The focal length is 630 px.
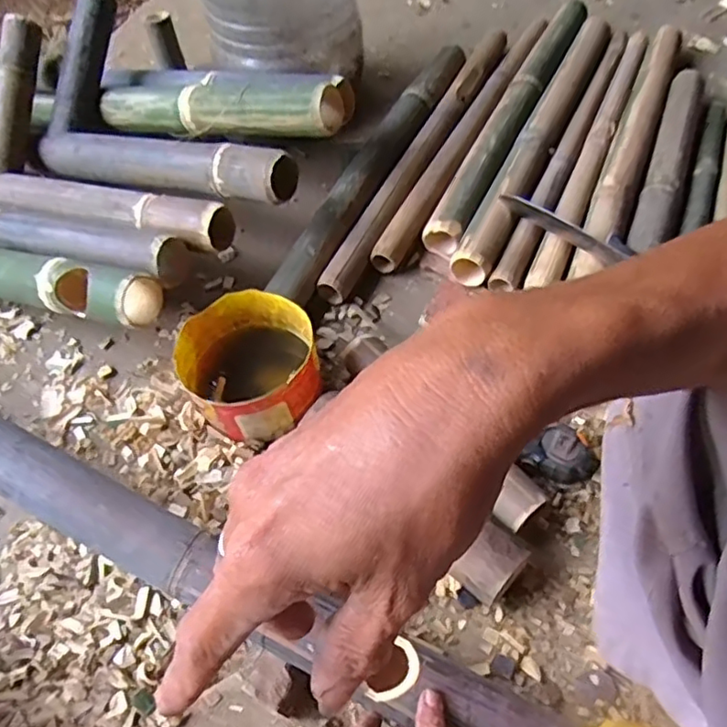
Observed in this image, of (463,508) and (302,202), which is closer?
(463,508)

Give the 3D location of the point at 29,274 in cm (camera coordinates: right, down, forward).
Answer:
(-38.0, -10.2, 71.6)

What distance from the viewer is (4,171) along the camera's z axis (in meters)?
0.869

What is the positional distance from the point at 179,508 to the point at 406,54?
0.984 meters

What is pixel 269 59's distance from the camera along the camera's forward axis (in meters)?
0.930

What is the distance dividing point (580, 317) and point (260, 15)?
87.4cm

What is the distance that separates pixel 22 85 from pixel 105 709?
0.814m

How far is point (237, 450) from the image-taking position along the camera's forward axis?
2.253 feet

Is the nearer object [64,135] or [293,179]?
[293,179]

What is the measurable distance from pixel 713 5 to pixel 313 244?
0.907 metres

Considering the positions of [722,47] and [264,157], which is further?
[722,47]

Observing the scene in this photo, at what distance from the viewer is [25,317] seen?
2.720ft

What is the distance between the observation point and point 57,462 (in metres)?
0.593

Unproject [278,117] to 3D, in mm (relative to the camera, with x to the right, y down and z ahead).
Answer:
(-109, -317, 811)

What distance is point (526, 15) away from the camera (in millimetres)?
1194

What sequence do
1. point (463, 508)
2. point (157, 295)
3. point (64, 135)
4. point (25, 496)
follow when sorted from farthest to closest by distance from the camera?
1. point (64, 135)
2. point (157, 295)
3. point (25, 496)
4. point (463, 508)

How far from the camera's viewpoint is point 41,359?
792mm

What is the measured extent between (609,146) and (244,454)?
2.215ft

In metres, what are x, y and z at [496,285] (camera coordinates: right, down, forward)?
(0.165, -0.097, 0.778)

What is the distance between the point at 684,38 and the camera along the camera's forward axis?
41.91 inches

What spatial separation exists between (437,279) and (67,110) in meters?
0.582

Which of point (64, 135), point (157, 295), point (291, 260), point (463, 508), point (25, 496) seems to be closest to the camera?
point (463, 508)

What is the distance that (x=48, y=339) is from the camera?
2.650ft
